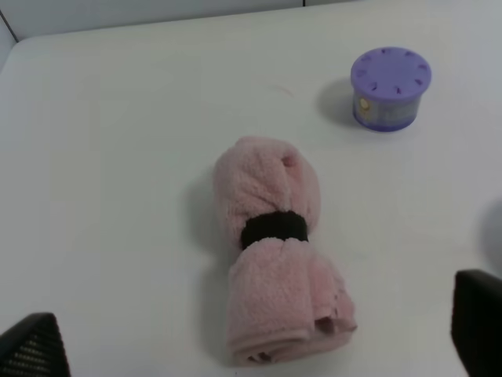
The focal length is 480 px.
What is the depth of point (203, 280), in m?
0.399
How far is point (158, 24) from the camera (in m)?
0.648
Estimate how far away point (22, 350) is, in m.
0.096
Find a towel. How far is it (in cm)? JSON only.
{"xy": [290, 310], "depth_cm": 30.2}
